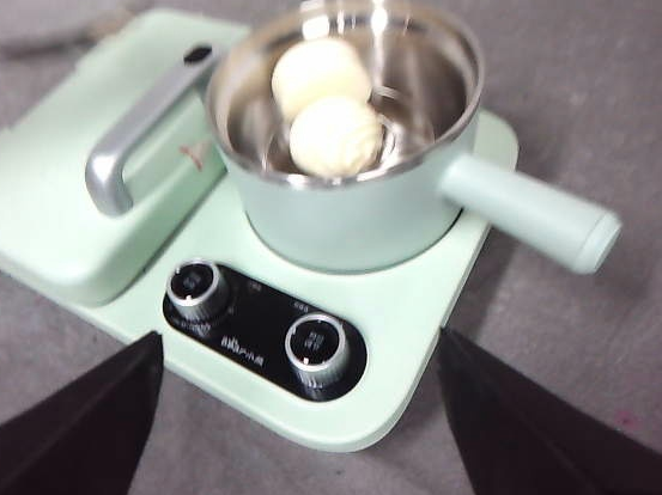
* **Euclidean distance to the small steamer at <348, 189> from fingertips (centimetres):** 15.0
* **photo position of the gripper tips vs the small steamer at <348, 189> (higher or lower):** lower
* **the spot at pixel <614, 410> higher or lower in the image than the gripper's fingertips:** lower
